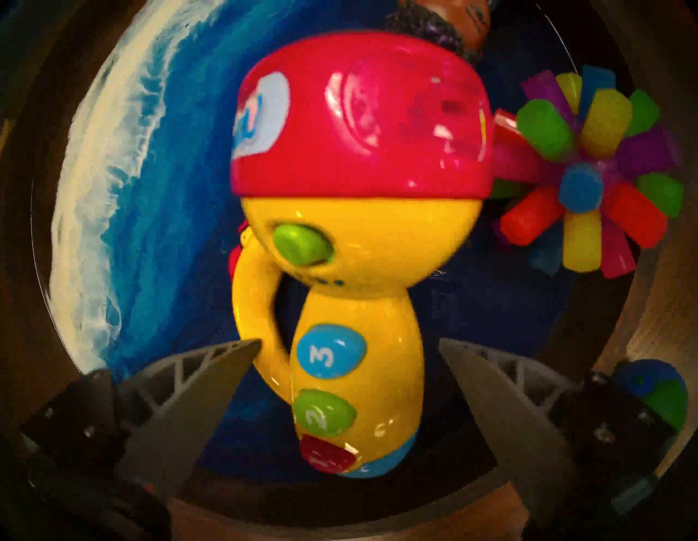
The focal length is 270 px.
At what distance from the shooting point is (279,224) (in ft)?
0.20

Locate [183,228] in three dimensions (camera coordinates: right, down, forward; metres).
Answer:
(-0.091, -0.024, 0.139)

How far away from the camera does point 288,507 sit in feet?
0.45

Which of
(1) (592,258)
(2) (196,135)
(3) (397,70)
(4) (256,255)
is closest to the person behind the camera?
(3) (397,70)

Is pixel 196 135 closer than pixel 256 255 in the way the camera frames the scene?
No

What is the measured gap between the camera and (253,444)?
0.15 meters

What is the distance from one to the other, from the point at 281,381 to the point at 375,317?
0.07 metres

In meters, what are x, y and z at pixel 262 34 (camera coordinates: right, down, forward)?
(-0.045, -0.125, 0.119)

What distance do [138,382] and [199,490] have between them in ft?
0.48

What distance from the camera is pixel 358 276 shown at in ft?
0.20

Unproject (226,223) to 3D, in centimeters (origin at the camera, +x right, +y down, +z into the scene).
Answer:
(-6.4, -2.5, 13.6)

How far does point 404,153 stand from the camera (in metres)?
0.05

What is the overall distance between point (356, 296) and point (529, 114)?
2.73 inches

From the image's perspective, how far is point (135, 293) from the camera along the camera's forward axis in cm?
14.9

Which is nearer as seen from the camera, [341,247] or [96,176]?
[341,247]

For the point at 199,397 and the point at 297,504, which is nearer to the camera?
the point at 199,397

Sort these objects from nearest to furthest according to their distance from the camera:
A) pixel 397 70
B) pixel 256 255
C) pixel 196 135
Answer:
pixel 397 70, pixel 256 255, pixel 196 135

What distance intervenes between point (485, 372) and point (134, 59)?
25.3 cm

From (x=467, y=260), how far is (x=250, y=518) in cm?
19.0

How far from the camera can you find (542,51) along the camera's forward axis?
10.3 centimetres

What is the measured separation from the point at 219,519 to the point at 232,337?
0.382ft

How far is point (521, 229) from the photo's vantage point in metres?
0.08

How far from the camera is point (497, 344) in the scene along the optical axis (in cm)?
12.7
